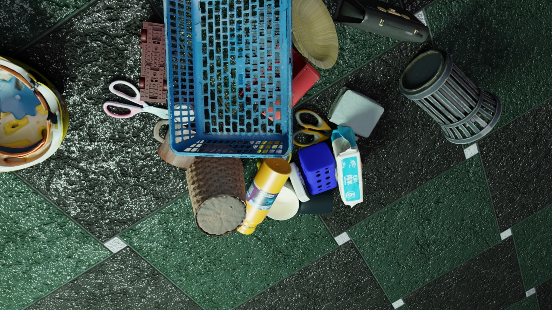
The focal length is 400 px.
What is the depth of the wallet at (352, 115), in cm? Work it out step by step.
Edge pixels: (333, 101), (376, 123)
Physical size parallel to the image plane ≈ 12.9 cm
Size in pixels = √((376 − 333)² + (123 − 101)²) = 48 px
Distance from the camera = focal length × physical size ÷ size in pixels = 400 × 12.9 ÷ 48 = 107.5 cm
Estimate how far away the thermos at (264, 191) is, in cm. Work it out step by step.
Edge pixels: (281, 158), (242, 233)
Physical size parallel to the image plane ≈ 22.2 cm
Size in pixels = √((281 − 242)² + (233 − 158)²) = 85 px
Distance from the camera = focal length × physical size ÷ size in pixels = 400 × 22.2 ÷ 85 = 104.5 cm
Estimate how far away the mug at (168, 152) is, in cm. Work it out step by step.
Edge pixels: (155, 124), (188, 167)
Physical size parallel to the image plane ≈ 12.8 cm
Size in pixels = √((188 − 155)² + (167 − 124)²) = 54 px
Distance from the camera = focal length × physical size ÷ size in pixels = 400 × 12.8 ÷ 54 = 94.8 cm
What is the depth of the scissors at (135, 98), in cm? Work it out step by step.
Edge pixels: (103, 108), (167, 110)
Physical size parallel to the image plane ≈ 14.9 cm
Size in pixels = √((167 − 103)² + (110 − 108)²) = 64 px
Distance from the camera = focal length × physical size ÷ size in pixels = 400 × 14.9 ÷ 64 = 93.1 cm
